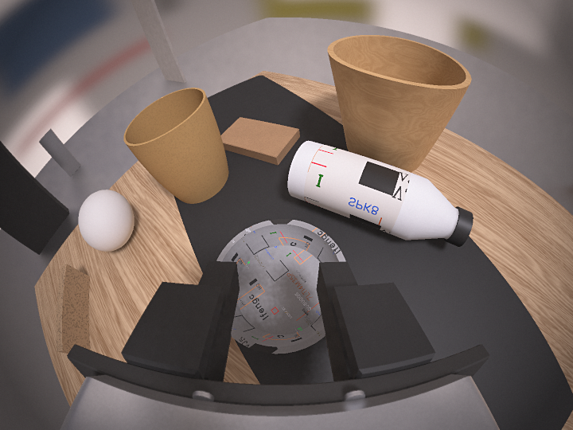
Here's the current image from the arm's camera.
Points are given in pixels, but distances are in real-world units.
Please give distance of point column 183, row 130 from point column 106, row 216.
around 115 millimeters
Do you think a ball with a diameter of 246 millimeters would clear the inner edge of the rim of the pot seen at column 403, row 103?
no
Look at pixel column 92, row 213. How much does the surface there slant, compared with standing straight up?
around 60 degrees
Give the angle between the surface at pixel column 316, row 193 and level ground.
around 73 degrees
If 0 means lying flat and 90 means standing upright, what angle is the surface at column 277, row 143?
around 0 degrees
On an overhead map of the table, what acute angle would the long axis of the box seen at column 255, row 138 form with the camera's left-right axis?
around 29 degrees
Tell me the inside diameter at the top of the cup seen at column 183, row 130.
around 81 millimeters
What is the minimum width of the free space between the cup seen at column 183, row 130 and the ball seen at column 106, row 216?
around 42 millimeters
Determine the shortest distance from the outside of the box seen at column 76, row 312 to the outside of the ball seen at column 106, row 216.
around 38 millimeters
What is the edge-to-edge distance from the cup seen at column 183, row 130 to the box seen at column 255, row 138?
around 13 millimeters
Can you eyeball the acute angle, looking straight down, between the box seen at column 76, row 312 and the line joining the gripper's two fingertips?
around 72 degrees
